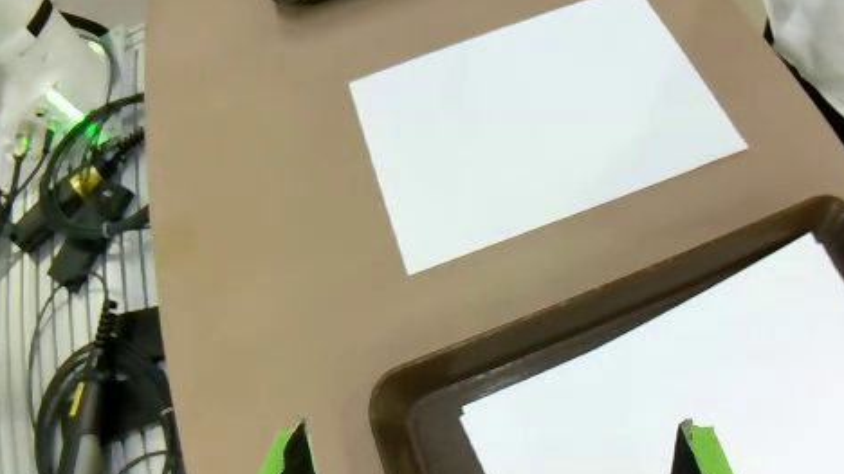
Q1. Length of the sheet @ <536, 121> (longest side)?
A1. Best guess, 296mm.

